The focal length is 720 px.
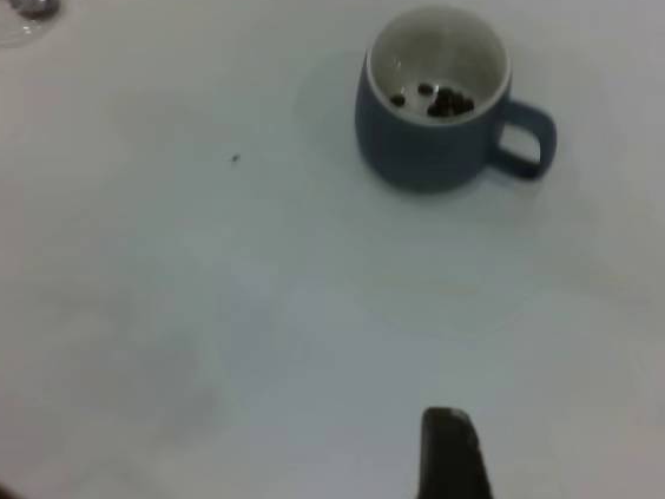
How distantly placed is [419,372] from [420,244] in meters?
0.080

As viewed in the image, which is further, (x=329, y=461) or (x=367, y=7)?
(x=367, y=7)

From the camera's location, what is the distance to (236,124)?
1.588 ft

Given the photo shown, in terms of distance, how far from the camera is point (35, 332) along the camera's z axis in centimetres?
44.0

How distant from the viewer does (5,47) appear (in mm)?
511

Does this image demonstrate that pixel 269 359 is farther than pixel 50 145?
No

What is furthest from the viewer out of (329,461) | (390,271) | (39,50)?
(39,50)

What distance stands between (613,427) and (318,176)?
0.761 ft

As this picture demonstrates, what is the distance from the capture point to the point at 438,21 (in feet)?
1.449

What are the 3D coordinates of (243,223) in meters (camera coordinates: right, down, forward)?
(-0.057, -0.017, 0.460)

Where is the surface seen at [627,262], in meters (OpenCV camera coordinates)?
(0.179, 0.008, 0.443)

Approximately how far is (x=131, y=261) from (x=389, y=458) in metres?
0.200

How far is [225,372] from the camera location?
42.8 centimetres

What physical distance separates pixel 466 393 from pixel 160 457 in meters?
0.181

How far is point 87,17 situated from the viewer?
517 millimetres

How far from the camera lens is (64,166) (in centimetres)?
47.8

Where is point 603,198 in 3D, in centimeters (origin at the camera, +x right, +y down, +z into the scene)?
(17.0, -3.2, 45.7)

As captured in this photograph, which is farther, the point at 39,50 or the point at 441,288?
the point at 39,50

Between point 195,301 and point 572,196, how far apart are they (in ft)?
0.807

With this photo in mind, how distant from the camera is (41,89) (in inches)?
19.63

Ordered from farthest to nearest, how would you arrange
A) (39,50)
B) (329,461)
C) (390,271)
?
1. (39,50)
2. (390,271)
3. (329,461)

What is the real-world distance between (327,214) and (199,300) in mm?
97

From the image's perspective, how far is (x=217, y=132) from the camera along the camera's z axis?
1.584 ft
